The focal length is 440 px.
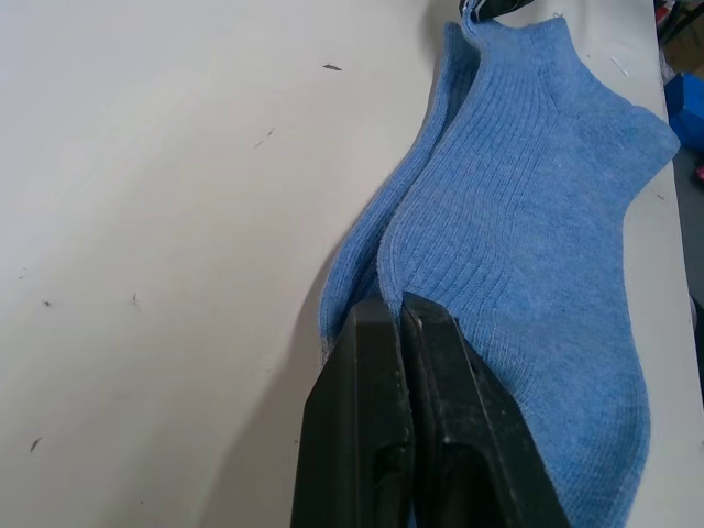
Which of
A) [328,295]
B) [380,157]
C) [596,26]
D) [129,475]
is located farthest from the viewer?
[596,26]

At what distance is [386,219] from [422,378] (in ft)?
0.202

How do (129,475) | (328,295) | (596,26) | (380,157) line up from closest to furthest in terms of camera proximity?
1. (129,475)
2. (328,295)
3. (380,157)
4. (596,26)

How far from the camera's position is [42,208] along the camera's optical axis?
106mm

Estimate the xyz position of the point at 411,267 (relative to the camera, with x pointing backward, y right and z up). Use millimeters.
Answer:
(-107, 15, -2)

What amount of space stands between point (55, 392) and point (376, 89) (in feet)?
0.456

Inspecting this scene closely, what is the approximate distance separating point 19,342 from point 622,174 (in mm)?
192

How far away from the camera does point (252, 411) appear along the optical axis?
0.319 feet

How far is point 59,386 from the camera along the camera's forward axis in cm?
8.9

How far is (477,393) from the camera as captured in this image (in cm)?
6.4

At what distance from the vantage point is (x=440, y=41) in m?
0.197

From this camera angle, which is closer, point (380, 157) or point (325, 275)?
point (325, 275)

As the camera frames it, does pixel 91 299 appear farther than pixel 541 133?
No

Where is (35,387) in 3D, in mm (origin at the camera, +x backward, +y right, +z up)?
(-88, -64, -26)

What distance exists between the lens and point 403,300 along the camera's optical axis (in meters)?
0.091

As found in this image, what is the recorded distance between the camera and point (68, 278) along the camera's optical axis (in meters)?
0.100

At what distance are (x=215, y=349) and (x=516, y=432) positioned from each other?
6.8 centimetres

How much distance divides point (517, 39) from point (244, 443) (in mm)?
173

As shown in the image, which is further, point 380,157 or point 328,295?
point 380,157

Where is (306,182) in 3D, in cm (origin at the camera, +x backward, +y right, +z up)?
(-13.3, -1.3, 2.4)

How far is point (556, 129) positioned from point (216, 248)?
0.416ft

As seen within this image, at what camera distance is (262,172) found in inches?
5.15

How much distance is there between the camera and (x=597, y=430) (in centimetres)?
10.4
